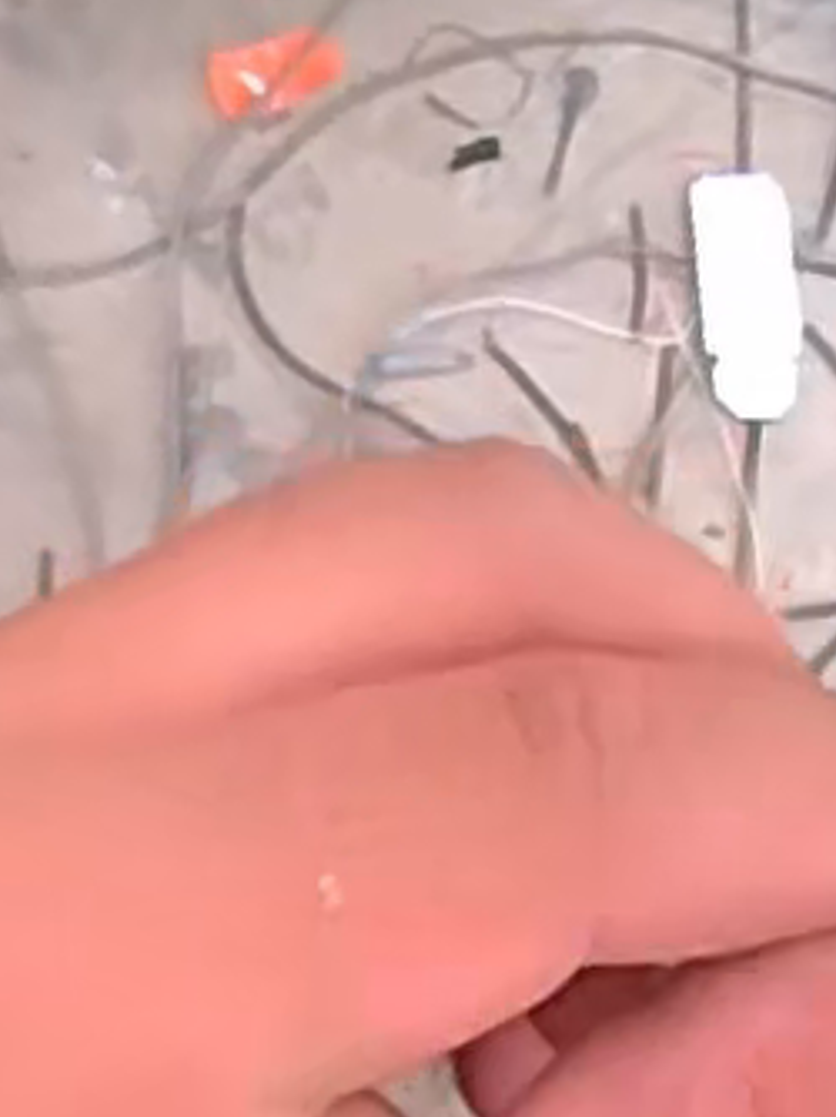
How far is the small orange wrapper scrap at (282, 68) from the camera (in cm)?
78.0
